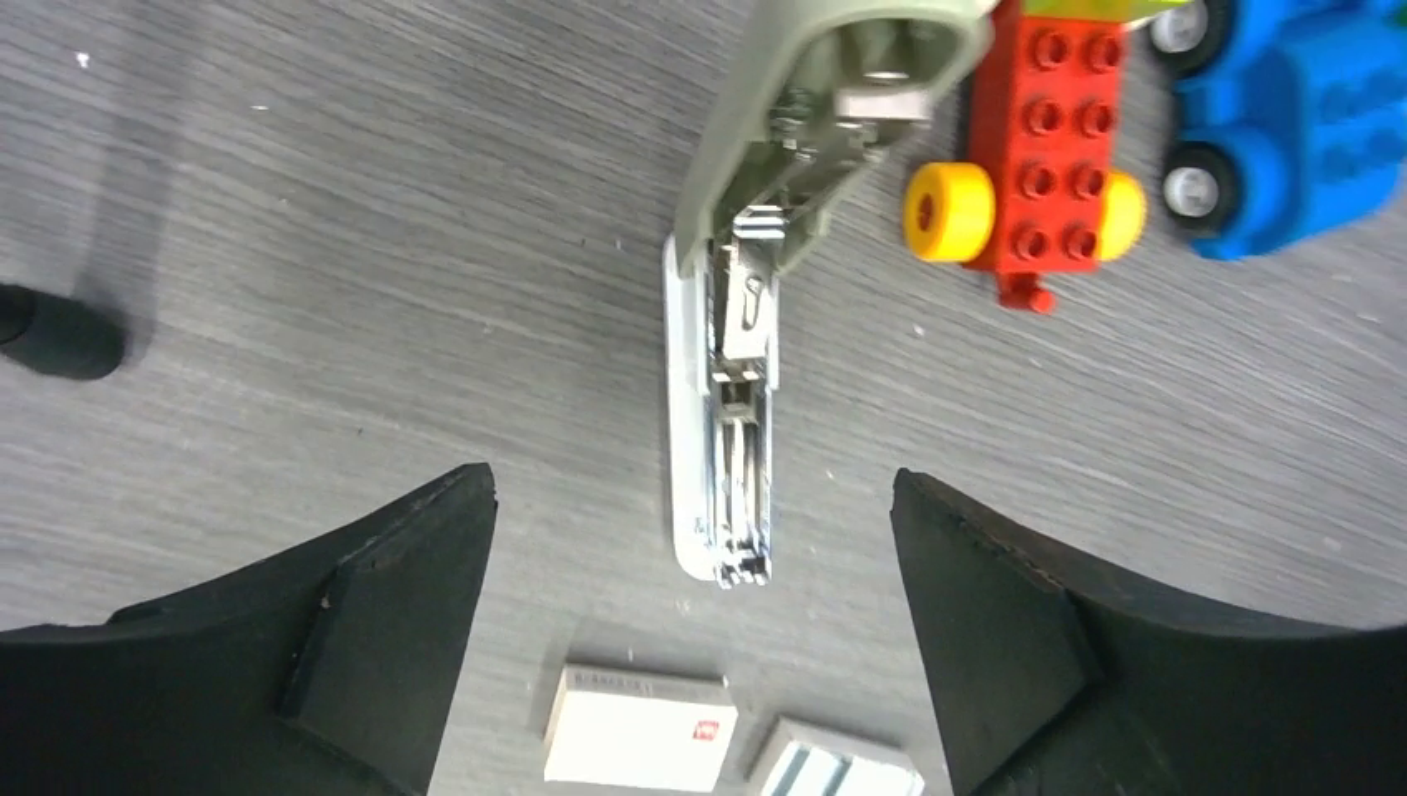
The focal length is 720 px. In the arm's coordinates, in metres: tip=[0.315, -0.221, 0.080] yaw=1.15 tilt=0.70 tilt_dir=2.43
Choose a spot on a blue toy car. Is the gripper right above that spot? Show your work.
Blue toy car: pixel (1281, 166)
Where the gripper would land: (638, 418)
Offset right in the picture: about 0.177 m
Offset up in the picture: about 0.073 m
Picture right, in the arm's axes = (cos(yaw), sin(yaw)) = (cos(1.15), sin(1.15)) = (0.408, 0.913)
Picture up, in the arm's axes = (-sin(yaw), cos(yaw)) = (-0.913, 0.408)
Move = offset right * picture right + offset up * picture up = 0.177 * (0.408, 0.913) + 0.073 * (-0.913, 0.408) = (0.006, 0.191) m
New position = tip + move = (0.315, -0.221) + (0.006, 0.191) = (0.321, -0.030) m
Length of the move = sqrt(0.006^2 + 0.191^2) = 0.191 m
Lined up (within 0.02 m)? 0.191 >= 0.02, so no
